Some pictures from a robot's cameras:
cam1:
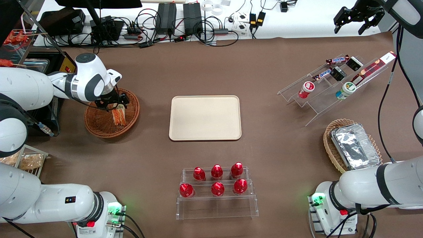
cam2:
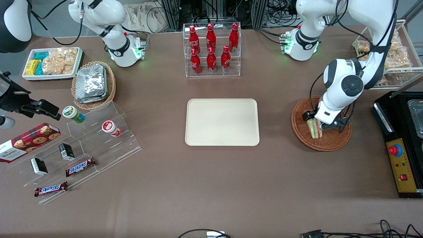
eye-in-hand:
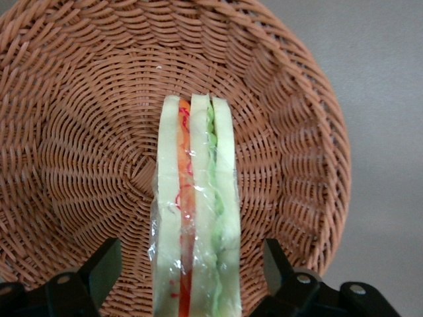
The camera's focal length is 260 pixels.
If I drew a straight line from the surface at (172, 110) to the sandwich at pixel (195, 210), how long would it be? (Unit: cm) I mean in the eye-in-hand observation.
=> 7.2
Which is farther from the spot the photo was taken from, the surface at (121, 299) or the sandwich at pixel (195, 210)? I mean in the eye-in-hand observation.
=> surface at (121, 299)
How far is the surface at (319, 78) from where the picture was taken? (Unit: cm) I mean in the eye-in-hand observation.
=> 15.5
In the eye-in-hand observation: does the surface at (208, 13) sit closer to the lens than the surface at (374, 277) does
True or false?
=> True
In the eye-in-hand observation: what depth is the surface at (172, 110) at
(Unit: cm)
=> 17.4
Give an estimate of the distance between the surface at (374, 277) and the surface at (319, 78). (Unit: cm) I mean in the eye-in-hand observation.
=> 20.8
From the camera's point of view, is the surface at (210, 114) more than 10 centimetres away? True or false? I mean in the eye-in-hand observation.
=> True
